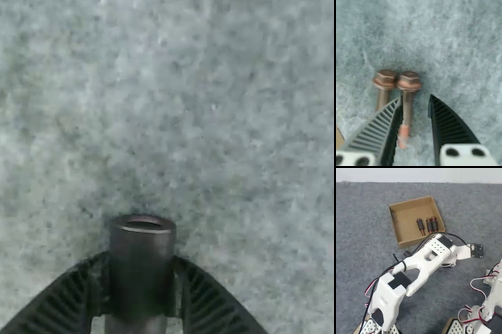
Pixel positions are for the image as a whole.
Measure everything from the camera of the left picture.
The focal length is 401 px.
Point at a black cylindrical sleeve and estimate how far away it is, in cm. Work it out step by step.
Pixel: (140, 245)
Edges: (109, 279), (173, 282)
Span in pixels = √((173 − 109)² + (282 − 279)²) = 64 px
Real span ≈ 1.8 cm
Depth = focal length × real span / span in pixels = 401 × 1.8 / 64 = 11.3 cm
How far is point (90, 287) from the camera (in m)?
0.107
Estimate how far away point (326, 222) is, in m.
0.118
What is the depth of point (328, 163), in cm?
11.5
